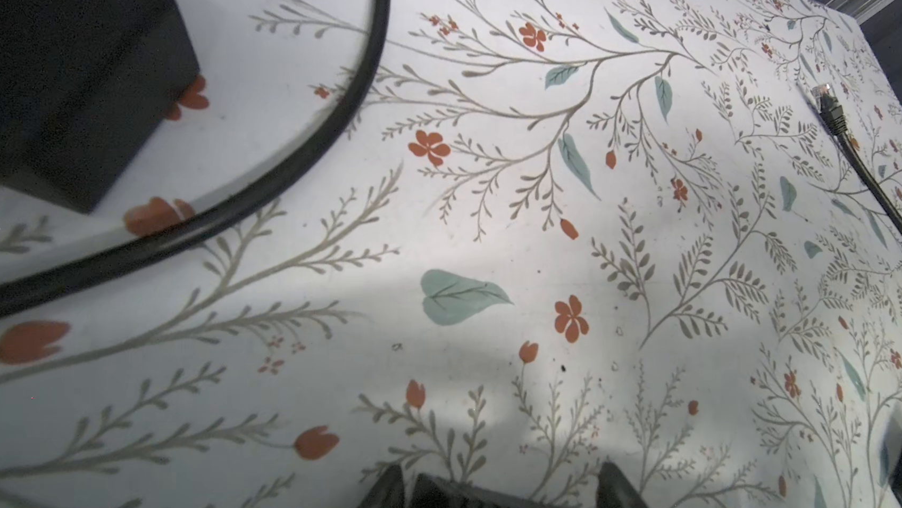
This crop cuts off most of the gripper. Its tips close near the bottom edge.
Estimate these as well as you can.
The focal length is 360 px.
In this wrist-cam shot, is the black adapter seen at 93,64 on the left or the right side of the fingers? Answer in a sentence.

Relative to the gripper, the black adapter seen at 93,64 is on the left.

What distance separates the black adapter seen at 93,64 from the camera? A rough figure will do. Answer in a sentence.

Measured from the camera, the black adapter seen at 93,64 is 7 cm away.

